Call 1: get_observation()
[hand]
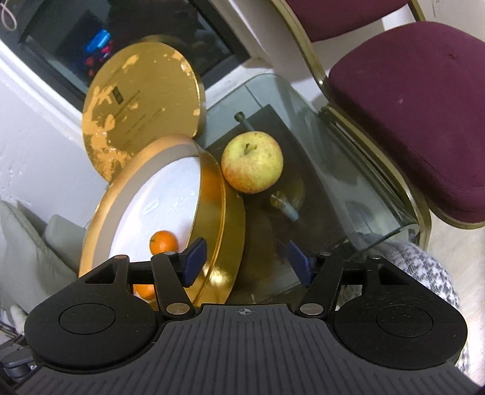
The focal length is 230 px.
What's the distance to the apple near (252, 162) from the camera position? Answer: 255 mm
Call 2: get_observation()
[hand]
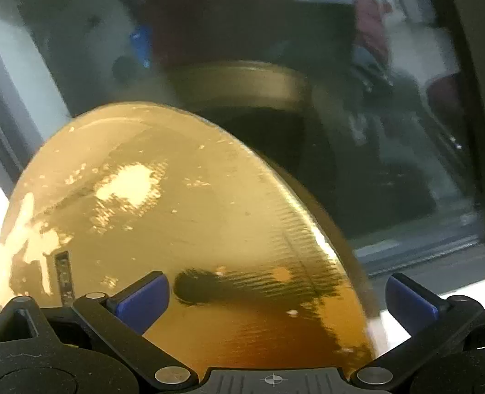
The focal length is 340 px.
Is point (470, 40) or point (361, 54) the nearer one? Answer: point (470, 40)
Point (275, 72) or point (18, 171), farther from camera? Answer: point (18, 171)
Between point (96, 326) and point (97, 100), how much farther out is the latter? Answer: 176 mm
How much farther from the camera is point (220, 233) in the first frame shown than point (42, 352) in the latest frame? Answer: 180 mm
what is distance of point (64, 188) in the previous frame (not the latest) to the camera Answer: 559 mm
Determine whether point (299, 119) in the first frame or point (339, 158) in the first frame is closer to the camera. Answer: point (339, 158) in the first frame
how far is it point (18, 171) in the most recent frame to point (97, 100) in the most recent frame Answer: 139 mm
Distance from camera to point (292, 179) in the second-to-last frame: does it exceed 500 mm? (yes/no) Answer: no
